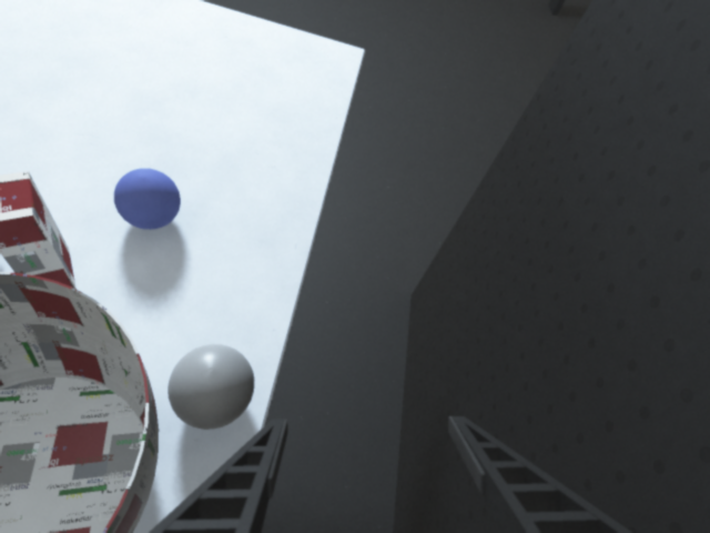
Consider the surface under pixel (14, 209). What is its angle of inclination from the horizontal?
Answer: 0°
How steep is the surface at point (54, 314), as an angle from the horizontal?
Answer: 86°
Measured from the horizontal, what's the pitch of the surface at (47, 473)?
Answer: 0°
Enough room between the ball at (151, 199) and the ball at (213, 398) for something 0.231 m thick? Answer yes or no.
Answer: no
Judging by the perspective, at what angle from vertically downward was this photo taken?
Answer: 38°
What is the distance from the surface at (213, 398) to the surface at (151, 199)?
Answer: 0.192 m
